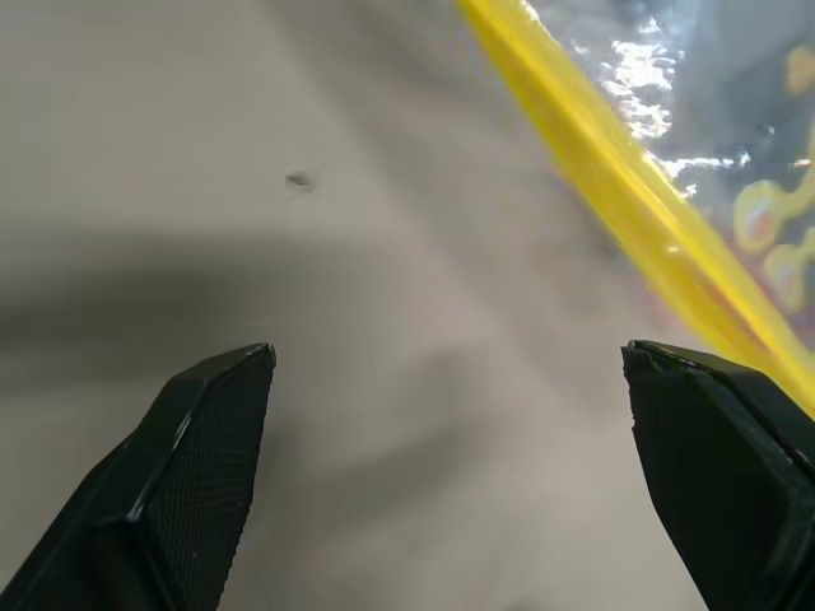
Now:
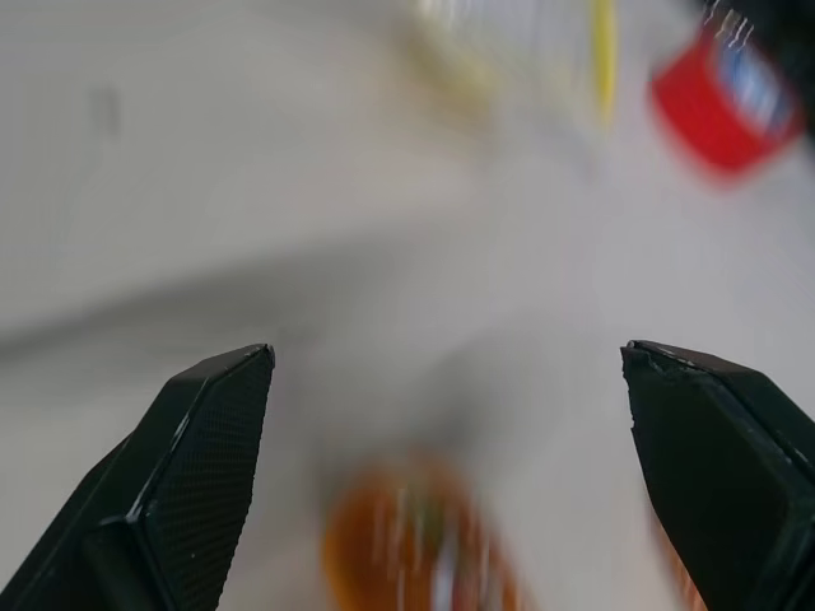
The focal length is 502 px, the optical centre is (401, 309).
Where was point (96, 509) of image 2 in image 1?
on the gripper
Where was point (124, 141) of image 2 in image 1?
[326, 166]
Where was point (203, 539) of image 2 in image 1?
on the gripper
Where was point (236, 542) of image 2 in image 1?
on the gripper
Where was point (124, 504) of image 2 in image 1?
on the gripper
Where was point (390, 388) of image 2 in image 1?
[535, 489]
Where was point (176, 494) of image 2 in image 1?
on the gripper
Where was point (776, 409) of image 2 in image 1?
on the gripper
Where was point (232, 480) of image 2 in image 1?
on the gripper
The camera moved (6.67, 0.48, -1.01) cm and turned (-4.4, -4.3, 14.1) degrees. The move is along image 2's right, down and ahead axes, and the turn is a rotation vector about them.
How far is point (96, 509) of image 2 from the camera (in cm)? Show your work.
Match in image 1: it moves with the camera, so can't triangulate
Depth ≈ 5.8 cm
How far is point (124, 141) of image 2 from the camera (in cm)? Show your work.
Match in image 1: (326, 166)
Lens distortion: small
Without the rotation = (326, 166) rotated by (4.4, 4.3, -14.1) degrees = (325, 144)
Shift in x = 325 - 124 = 201 px
Pixels from centre = 325 - 401 = -76 px
Depth = (focal length * move right - pixels from centre * move ahead) / shift = (502 * 6.67 - (-76) * (-1.01)) / 201 = (3348.34 - 76.76) / 201 = 3271.58 / 201 = 16.3 cm
